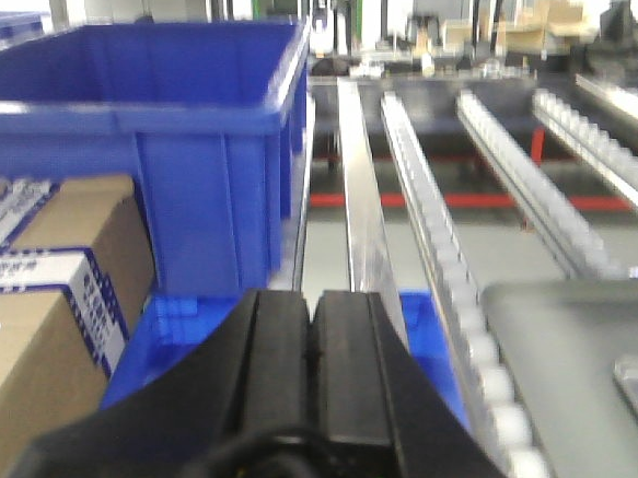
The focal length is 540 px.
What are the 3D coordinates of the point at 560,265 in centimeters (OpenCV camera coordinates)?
(26.1, 2.8, 59.9)

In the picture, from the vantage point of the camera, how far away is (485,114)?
3.044ft

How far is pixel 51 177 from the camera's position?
1.332 feet

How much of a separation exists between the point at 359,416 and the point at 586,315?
1.460 ft

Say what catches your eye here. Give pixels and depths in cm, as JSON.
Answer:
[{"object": "blue box", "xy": [139, 137], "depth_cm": 38.3}]

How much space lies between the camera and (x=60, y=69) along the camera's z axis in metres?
0.69

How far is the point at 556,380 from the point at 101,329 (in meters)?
0.32

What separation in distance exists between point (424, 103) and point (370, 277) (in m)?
0.62

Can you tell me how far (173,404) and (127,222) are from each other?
344 millimetres

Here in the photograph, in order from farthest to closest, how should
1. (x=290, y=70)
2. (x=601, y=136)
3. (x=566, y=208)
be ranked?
(x=601, y=136) > (x=566, y=208) > (x=290, y=70)

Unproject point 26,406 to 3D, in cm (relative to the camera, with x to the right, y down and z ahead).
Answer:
(-14.2, 8.1, 26.3)

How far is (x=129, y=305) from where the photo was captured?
39.6 centimetres

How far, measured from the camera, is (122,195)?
38.8 cm

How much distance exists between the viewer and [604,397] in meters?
0.39

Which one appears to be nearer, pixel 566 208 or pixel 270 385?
pixel 270 385

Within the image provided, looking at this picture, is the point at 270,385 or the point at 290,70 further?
the point at 290,70

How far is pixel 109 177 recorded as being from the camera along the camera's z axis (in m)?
0.41

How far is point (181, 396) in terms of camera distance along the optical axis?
0.255 feet
